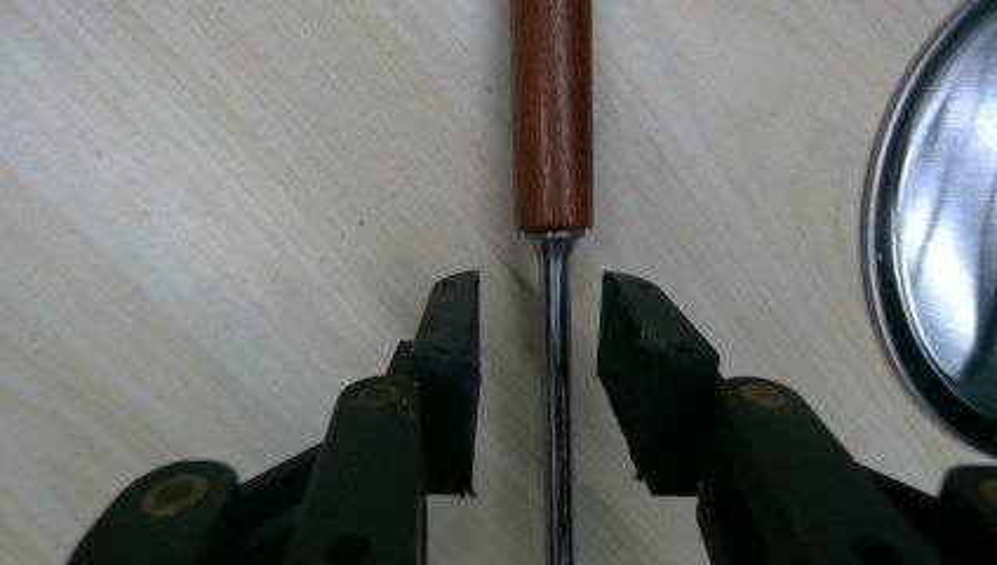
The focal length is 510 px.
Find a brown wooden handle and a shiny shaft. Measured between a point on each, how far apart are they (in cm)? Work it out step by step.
Brown wooden handle: pixel (551, 149), depth ≈ 10.6 cm
Shiny shaft: pixel (556, 241), depth ≈ 9.4 cm
Difference in the image plane ≈ 2.0 cm
Depth difference = 10.6 − 9.4 = 1.2 cm
Total distance = √(difference in the image plane² + depth difference²) = √(2.0² + 1.2²) = 2.3 cm
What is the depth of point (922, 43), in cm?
13.4
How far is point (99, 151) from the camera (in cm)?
10.8
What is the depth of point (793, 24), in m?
0.13
